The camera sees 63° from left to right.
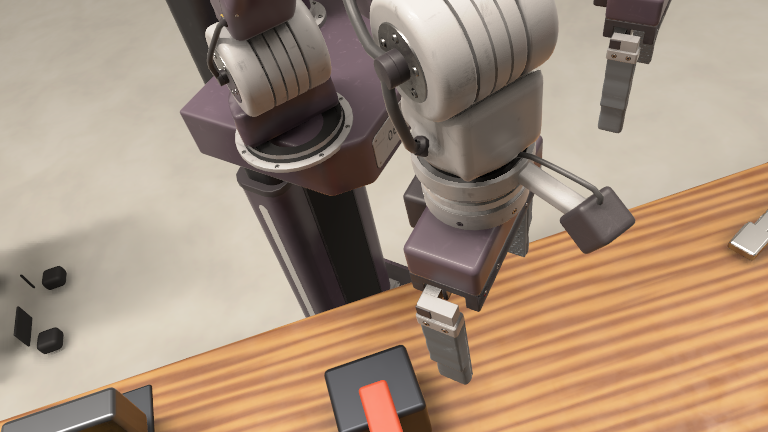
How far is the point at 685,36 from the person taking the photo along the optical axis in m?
2.520

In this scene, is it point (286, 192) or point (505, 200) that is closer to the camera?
point (505, 200)

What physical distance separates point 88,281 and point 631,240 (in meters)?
1.844

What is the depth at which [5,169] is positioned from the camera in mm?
2616

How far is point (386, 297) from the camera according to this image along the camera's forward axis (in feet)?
3.407

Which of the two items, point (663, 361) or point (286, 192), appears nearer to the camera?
point (663, 361)

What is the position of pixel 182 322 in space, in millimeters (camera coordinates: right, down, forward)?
(-650, 344, 2005)

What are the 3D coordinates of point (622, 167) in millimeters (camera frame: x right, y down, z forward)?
(822, -167, 2143)

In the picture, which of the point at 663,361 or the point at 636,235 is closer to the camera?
the point at 663,361

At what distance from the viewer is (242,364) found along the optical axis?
99.9cm

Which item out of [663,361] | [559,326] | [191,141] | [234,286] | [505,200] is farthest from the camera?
[191,141]

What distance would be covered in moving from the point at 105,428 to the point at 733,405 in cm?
85.8

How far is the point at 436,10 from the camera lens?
0.252m

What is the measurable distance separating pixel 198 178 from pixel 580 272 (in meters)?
1.759

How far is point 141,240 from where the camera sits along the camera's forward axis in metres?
2.253

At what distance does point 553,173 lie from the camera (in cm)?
217.1

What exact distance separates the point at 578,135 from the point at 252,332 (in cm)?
133.8

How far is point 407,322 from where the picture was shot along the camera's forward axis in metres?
1.003

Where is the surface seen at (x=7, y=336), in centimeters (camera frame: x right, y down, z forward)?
(-125.4, 40.1, 207.1)

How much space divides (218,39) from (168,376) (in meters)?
0.609

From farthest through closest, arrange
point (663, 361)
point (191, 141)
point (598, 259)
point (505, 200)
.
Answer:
point (191, 141) → point (598, 259) → point (663, 361) → point (505, 200)

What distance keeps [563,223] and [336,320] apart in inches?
29.17

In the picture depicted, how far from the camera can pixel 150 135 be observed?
103.06 inches
